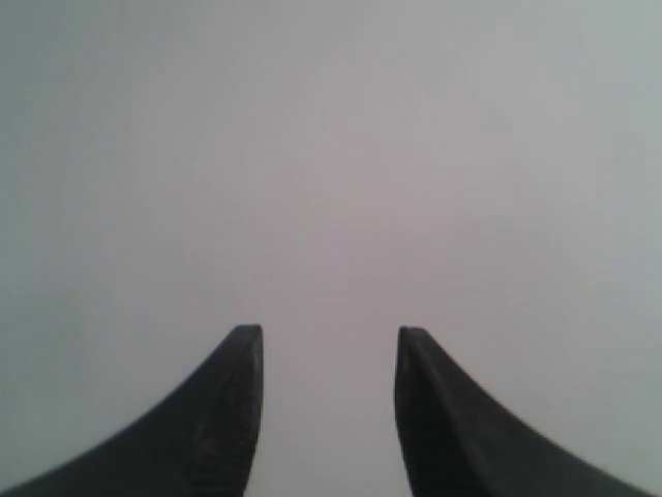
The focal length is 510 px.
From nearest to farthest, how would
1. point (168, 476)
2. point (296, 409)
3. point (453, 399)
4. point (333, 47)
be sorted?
1. point (168, 476)
2. point (453, 399)
3. point (296, 409)
4. point (333, 47)

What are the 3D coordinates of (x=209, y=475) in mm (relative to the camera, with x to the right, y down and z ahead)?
(-17, 35, 72)

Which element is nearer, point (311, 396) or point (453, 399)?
point (453, 399)

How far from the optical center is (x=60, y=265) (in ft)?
1.076

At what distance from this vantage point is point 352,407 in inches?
12.69

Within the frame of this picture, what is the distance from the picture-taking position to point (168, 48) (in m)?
0.347

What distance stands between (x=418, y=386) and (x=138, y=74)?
0.315 meters

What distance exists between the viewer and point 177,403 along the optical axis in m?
0.081

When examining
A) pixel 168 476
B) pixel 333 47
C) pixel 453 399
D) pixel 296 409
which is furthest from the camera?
pixel 333 47

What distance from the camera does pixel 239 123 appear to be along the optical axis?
341mm

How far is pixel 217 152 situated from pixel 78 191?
0.093 meters

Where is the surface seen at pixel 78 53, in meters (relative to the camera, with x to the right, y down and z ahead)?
(-0.168, -0.115, 0.345)

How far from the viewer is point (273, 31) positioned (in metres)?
0.350

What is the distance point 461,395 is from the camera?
0.283ft

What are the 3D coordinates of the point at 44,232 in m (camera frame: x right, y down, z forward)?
(-0.182, 0.004, 0.330)

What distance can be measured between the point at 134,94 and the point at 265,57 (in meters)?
0.090

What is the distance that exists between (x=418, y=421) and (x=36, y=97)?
344 mm

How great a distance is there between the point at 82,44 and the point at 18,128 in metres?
0.070

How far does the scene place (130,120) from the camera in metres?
0.340

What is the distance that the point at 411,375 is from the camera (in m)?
0.102

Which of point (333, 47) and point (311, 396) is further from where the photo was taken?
point (333, 47)

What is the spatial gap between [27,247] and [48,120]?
3.32 inches
